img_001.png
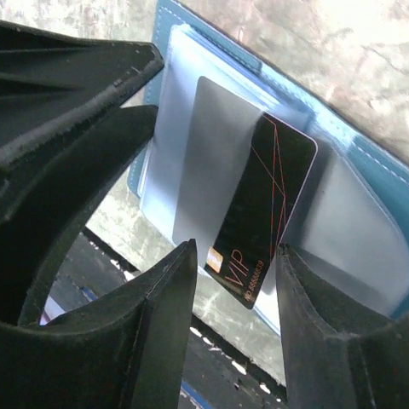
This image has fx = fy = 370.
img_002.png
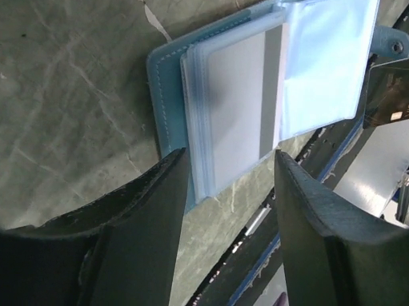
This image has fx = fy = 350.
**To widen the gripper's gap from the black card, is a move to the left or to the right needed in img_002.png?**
Left

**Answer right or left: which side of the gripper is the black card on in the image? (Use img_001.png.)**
Right

